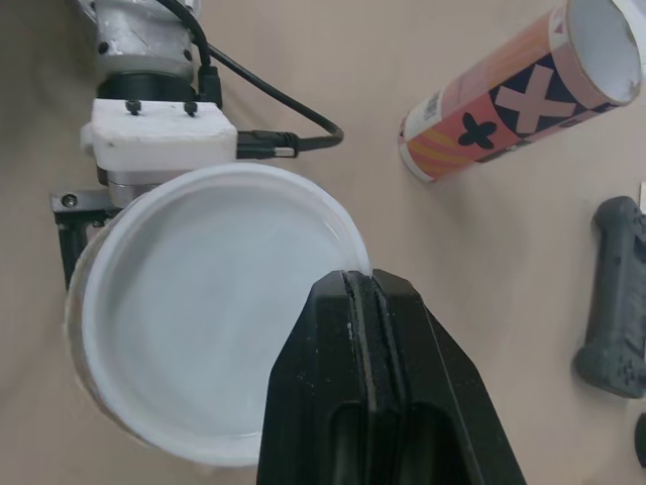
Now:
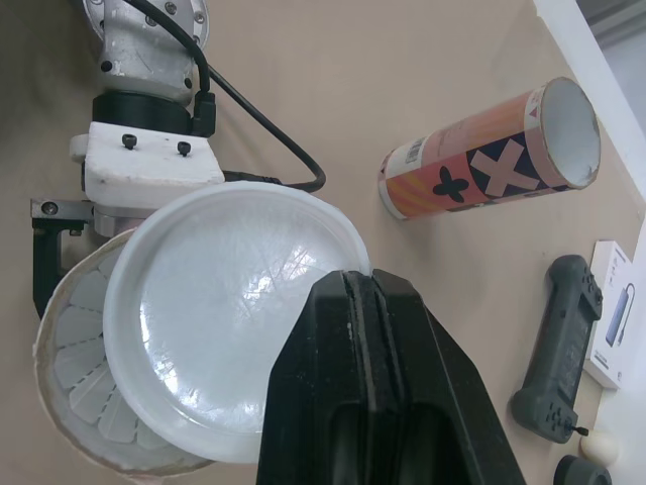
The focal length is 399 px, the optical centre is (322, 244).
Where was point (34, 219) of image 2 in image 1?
[56, 214]
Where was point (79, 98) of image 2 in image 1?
[84, 94]
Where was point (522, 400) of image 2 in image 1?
[587, 356]
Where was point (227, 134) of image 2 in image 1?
[237, 116]
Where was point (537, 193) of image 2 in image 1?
[575, 120]
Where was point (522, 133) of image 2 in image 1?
[549, 55]
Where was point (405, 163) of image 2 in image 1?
[424, 120]
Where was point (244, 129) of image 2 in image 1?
[253, 109]
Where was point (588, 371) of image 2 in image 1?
out of view
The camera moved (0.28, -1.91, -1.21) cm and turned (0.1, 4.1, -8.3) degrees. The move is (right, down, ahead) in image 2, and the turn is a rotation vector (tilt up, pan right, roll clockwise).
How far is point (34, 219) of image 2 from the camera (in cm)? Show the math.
Match in image 1: (56, 214)
Lens distortion: small
With the camera's turn undone = (56, 214) rotated by (-0.1, -4.1, 8.3) degrees = (20, 171)
Shift in y = 171 − 219 = -48 px
Pixels from centre = 171 − 244 = -73 px
Depth = (focal length × move down − pixels from centre × move ahead) ÷ shift = (399 × (-1.91) − (-73) × (-1.21)) ÷ (-48) = (-762.09 − 88.33) ÷ (-48) = -850.42 ÷ (-48) = 17.7 cm
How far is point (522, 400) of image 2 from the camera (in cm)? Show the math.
Match in image 1: (587, 356)
Lens distortion: small
With the camera's turn undone = (587, 356) rotated by (-0.1, -4.1, 8.3) degrees = (530, 386)
Shift in y = 386 − 400 = -14 px
Pixels from centre = 386 − 244 = 142 px
Depth = (focal length × move down − pixels from centre × move ahead) ÷ shift = (399 × (-1.91) − 142 × (-1.21)) ÷ (-14) = (-762.09 − (-171.82)) ÷ (-14) = -590.27 ÷ (-14) = 42.2 cm
